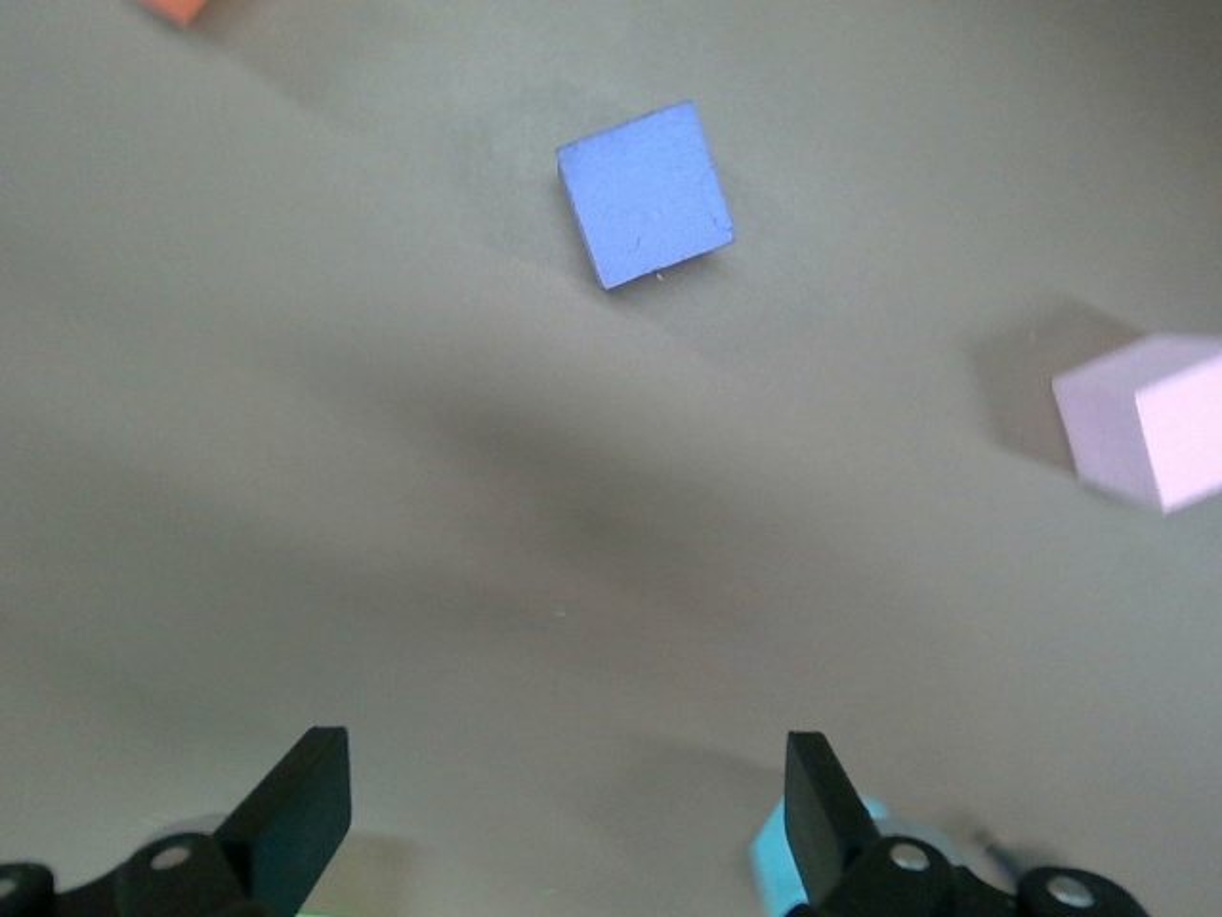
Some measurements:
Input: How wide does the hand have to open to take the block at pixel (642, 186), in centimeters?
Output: 5.8
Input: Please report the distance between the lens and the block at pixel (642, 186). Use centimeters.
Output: 29.6
